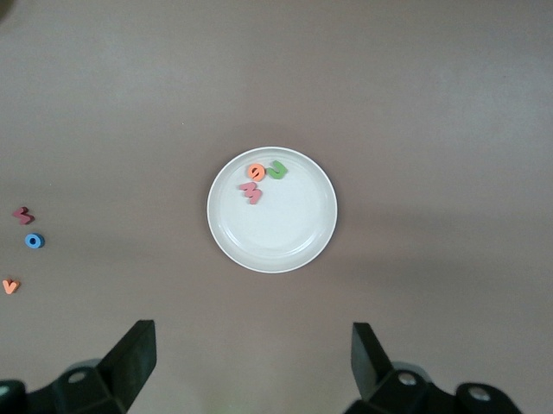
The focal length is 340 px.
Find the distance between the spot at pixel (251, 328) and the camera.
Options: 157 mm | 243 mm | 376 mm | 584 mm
584 mm

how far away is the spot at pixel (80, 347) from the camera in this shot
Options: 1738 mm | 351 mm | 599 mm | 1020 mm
599 mm

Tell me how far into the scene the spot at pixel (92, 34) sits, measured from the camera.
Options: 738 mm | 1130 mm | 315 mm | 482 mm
482 mm

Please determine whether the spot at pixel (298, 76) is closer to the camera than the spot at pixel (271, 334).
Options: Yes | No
Yes

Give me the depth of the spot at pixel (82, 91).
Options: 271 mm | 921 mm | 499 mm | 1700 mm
499 mm

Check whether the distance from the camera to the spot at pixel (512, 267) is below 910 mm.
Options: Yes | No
Yes

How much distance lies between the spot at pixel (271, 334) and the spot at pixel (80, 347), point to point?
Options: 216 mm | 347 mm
347 mm

